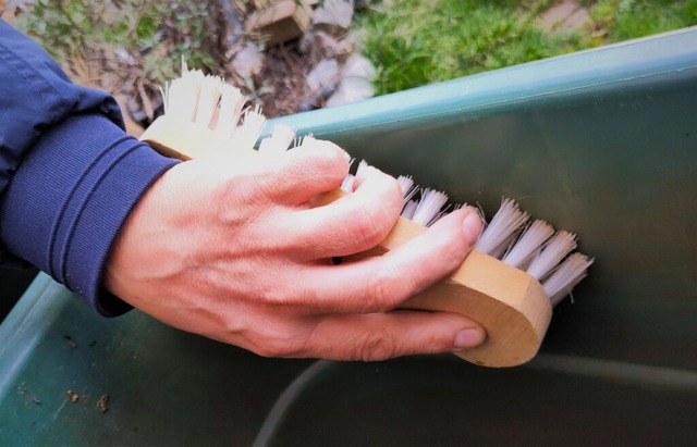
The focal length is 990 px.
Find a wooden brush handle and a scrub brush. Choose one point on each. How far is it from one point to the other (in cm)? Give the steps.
Wooden brush handle: pixel (459, 293), depth ≈ 43.4 cm
Scrub brush: pixel (472, 289), depth ≈ 42.8 cm
Offset in the image plane ≈ 0.5 cm
Depth offset = 43.4 - 42.8 = 0.6 cm
Straight-line distance = √(offset in the image plane² + depth offset²) = √(0.5² + 0.6²) = 0.8 cm
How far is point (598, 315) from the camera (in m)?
0.500
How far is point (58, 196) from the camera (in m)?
0.446
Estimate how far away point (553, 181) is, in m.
0.456
